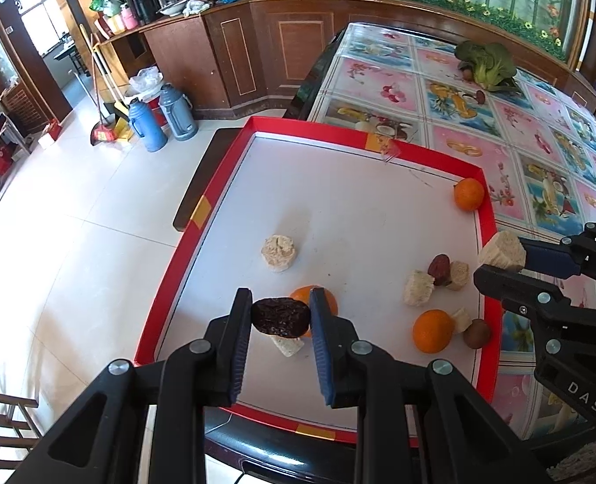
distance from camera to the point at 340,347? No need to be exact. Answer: 81 millimetres
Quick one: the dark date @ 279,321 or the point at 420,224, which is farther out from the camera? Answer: the point at 420,224
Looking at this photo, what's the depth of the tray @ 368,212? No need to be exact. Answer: 238 millimetres
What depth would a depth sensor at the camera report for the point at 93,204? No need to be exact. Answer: 1272 millimetres
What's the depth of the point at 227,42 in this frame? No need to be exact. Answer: 1070 millimetres
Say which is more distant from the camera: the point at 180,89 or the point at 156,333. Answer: the point at 180,89
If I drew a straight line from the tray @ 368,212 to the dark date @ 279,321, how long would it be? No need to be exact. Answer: 158 millimetres
